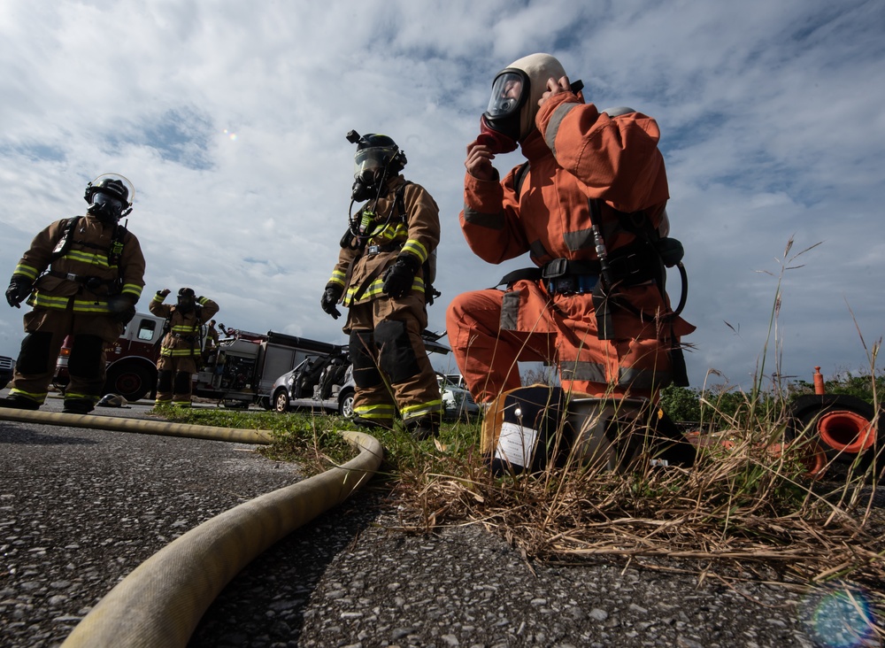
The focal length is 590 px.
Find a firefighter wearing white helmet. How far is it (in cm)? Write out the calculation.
Position in the image: (568, 243)
Edges: (547, 54), (584, 391)
Apparent span = √((584 - 547)² + (391 - 54)²) = 339 px
Real span ≈ 112.2 cm
Depth = focal length × real span / apparent span = 590 × 112.2 / 339 = 195.3 cm
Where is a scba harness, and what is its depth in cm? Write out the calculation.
Position in the image: (614, 273)
Edges: (515, 189), (681, 310)
Apparent span = √((681 - 515)² + (310 - 189)²) = 205 px
Real span ≈ 66.1 cm
Depth = focal length × real span / apparent span = 590 × 66.1 / 205 = 190.2 cm
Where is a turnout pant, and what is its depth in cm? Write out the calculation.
Position in the image: (392, 362)
Edges: (381, 297), (408, 426)
Apparent span = √((408 - 381)² + (426 - 297)²) = 132 px
Real span ≈ 71.1 cm
Depth = focal length × real span / apparent span = 590 × 71.1 / 132 = 317.8 cm
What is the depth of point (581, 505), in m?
1.387
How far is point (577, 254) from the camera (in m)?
1.967
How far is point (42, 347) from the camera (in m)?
3.840
